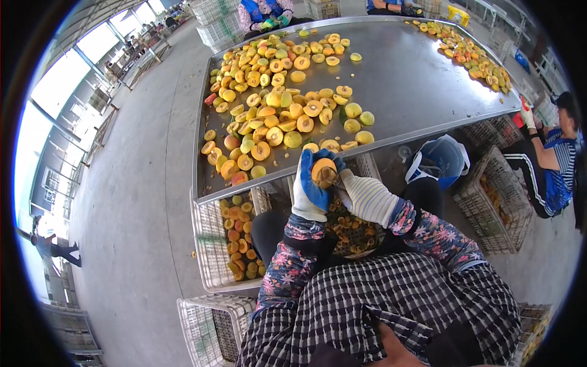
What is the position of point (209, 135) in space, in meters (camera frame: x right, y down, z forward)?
(-0.407, -0.229, 0.741)

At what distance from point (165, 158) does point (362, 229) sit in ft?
5.956

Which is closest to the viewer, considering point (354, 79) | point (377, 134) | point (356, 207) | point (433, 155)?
point (356, 207)

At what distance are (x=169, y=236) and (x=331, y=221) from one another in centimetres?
119.0

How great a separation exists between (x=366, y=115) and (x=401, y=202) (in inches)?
15.87

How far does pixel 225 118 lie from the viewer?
807mm

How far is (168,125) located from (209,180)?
1.648 metres

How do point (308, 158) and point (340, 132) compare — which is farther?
point (340, 132)

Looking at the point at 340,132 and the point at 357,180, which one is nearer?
the point at 357,180

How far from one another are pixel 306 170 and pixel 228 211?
32.39 inches

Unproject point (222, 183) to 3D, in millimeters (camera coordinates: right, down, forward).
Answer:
(-299, -14, 674)

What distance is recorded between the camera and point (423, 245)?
0.312 metres

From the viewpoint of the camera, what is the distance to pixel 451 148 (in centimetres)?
70.1

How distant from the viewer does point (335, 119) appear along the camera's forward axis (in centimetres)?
67.9

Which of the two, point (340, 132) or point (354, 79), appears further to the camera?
point (354, 79)

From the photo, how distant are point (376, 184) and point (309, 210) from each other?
0.492 feet

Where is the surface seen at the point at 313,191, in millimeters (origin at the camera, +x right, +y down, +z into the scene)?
(23, 8, 361)

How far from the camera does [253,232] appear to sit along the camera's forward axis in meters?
0.534

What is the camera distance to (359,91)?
69.5 cm

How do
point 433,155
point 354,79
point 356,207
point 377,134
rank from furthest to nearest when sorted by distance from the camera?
point 433,155 → point 354,79 → point 377,134 → point 356,207

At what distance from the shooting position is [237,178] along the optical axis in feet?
2.056

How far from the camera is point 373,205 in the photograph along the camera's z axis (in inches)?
13.83

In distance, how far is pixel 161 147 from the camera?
154.0 centimetres
